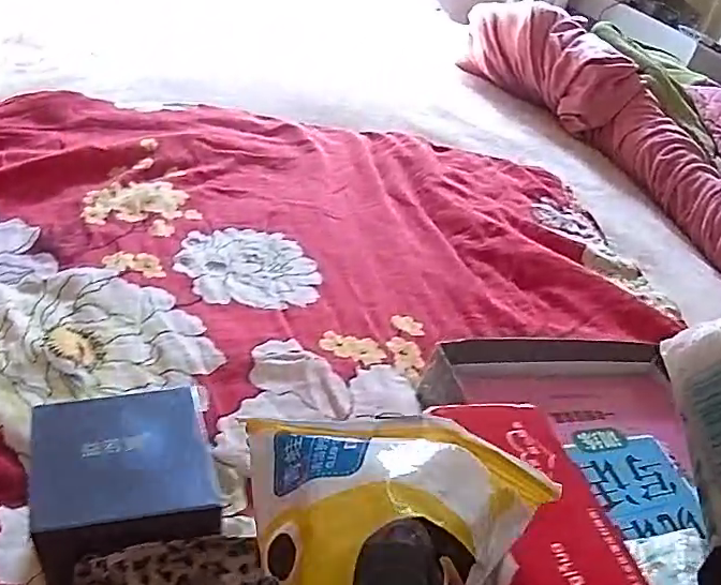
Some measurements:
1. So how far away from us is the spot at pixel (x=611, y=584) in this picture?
8.5 inches.
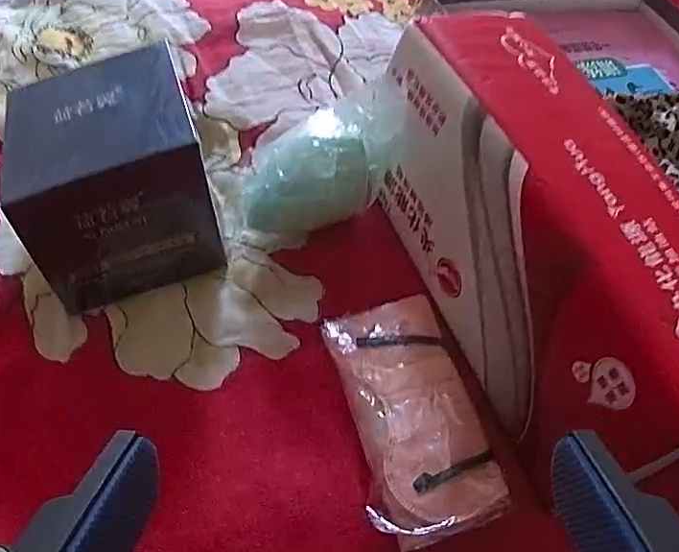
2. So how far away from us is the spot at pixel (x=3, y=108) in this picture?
10.7 inches.
